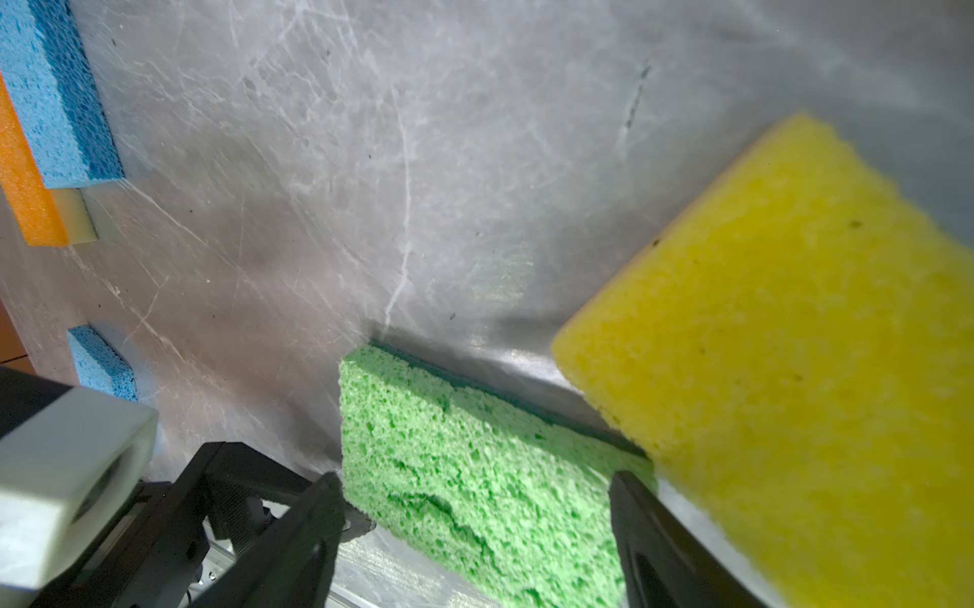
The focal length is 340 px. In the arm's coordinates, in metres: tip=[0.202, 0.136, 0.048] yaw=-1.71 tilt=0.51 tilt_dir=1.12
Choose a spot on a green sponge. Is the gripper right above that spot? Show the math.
Green sponge: at (485, 484)
Going straight down, the gripper lands at: (496, 448)
Offset right in the picture ≈ -0.005 m
Offset up in the picture ≈ -0.016 m
Picture right, in the arm's axes = (cos(yaw), sin(yaw)) = (cos(-1.71), sin(-1.71)) = (-0.139, -0.990)
Picture up, in the arm's axes = (-sin(yaw), cos(yaw)) = (0.990, -0.139)
Move = offset right × picture right + offset up × picture up = -0.005 × (-0.139, -0.990) + (-0.016) × (0.990, -0.139) = (-0.015, 0.007) m
Target = tip + move = (0.202, 0.136) + (-0.015, 0.007) = (0.187, 0.143) m
Length of the move = √((-0.015)² + 0.007²) = 0.017 m
Lined up (within 0.02 m)? 0.017 < 0.02, so yes
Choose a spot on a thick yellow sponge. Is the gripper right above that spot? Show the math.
Thick yellow sponge: at (772, 349)
Going straight down, the gripper lands at: (496, 448)
Offset right in the picture ≈ 0.059 m
Offset up in the picture ≈ 0.046 m
Picture right, in the arm's axes = (cos(yaw), sin(yaw)) = (cos(-1.71), sin(-1.71)) = (-0.139, -0.990)
Picture up, in the arm's axes = (-sin(yaw), cos(yaw)) = (0.990, -0.139)
Move = offset right × picture right + offset up × picture up = 0.059 × (-0.139, -0.990) + 0.046 × (0.990, -0.139) = (0.037, -0.065) m
Target = tip + move = (0.202, 0.136) + (0.037, -0.065) = (0.239, 0.071) m
Length of the move = √(0.037² + (-0.065)²) = 0.075 m
Lined up (within 0.02 m)? 0.075 ≥ 0.02, so no
